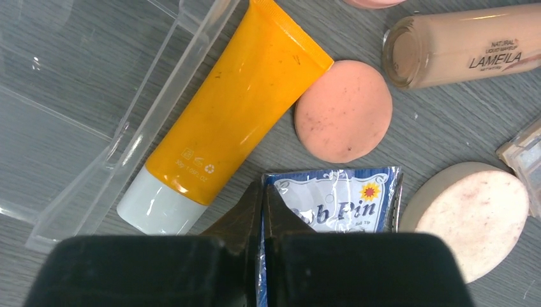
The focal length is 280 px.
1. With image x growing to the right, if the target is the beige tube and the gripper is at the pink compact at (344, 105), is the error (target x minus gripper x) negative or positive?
Positive.
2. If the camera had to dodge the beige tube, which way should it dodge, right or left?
Left.
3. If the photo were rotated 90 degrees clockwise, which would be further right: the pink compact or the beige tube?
The beige tube.
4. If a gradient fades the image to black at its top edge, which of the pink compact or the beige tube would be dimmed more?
The beige tube.
